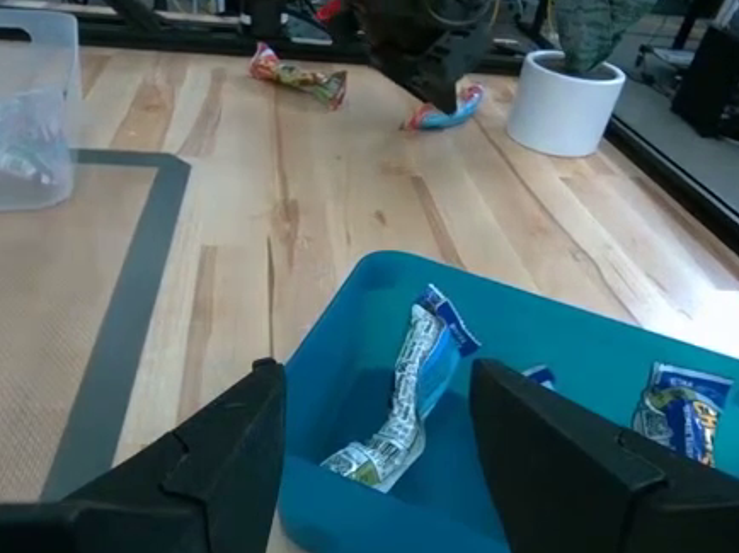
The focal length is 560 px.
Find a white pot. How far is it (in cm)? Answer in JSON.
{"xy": [562, 111], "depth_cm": 51.4}
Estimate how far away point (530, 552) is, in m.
0.082
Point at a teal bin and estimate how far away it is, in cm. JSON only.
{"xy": [414, 536], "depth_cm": 17.4}
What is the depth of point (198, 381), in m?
0.275
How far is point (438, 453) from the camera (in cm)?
25.6
